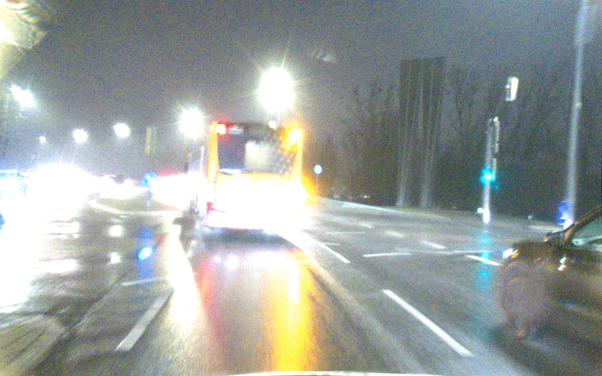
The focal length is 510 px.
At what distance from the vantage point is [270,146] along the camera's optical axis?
1295cm

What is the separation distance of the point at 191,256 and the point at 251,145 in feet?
11.2

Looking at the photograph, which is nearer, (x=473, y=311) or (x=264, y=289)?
(x=473, y=311)

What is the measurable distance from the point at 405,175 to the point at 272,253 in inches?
1217

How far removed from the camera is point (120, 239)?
12.6 metres

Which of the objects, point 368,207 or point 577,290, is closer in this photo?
point 577,290

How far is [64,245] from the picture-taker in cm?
1101

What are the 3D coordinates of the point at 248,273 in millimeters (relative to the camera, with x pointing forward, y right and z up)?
(12819, -1461, -2131)

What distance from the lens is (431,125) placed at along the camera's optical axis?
1645 inches

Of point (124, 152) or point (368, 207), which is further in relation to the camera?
point (368, 207)

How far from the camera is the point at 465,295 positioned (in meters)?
7.58

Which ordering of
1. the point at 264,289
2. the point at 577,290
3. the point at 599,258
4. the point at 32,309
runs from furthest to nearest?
the point at 264,289
the point at 32,309
the point at 577,290
the point at 599,258

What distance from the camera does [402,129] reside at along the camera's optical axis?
42870mm

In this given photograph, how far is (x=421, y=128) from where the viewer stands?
41921 millimetres

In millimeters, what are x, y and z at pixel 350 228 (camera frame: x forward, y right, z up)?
(19088, 1673, -1572)

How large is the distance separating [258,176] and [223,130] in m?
1.41

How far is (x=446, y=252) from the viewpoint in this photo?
506 inches

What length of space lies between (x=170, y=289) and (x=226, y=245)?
528 cm

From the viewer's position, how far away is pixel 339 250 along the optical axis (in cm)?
1247

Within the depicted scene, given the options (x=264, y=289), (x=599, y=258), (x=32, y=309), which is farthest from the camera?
(x=264, y=289)

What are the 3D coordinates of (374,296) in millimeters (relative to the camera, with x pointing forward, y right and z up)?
(7215, 975, -1516)

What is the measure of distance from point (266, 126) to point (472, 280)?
6.53 m

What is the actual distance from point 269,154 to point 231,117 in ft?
4.30
